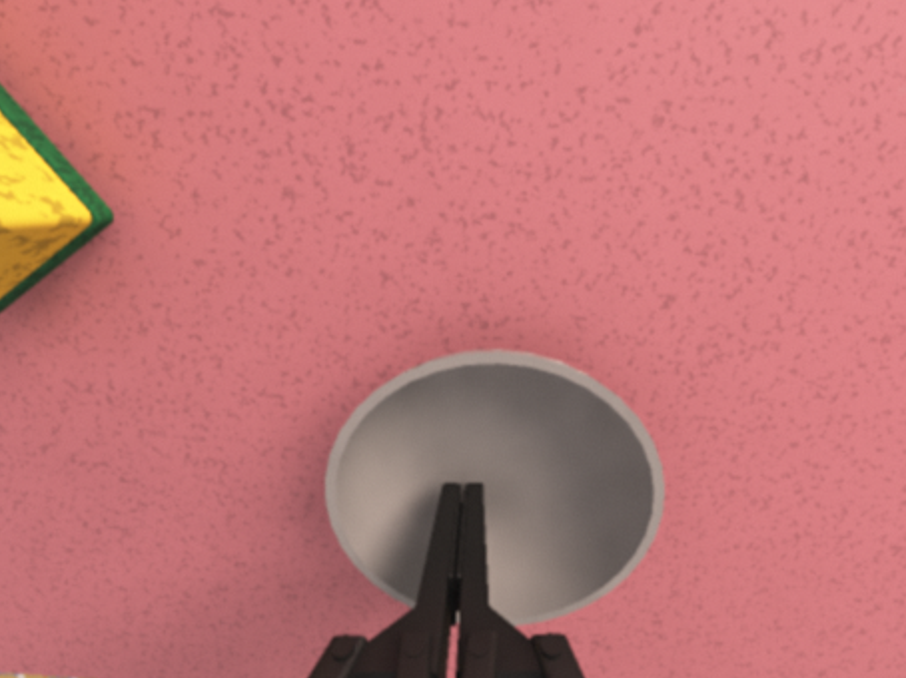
Question: my fingertips and point x=785, y=118, less than 7.5 centimetres apart? True or false?
Answer: False.

Question: my fingertips and point x=184, y=387, less than 20 centimetres apart? True or false?
Answer: True.

Question: my fingertips and the bowl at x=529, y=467, less than 1 centimetre apart? True or false?
Answer: False.

Question: my fingertips and point x=352, y=631, less than 6.3 centimetres apart? True or false?
Answer: False.

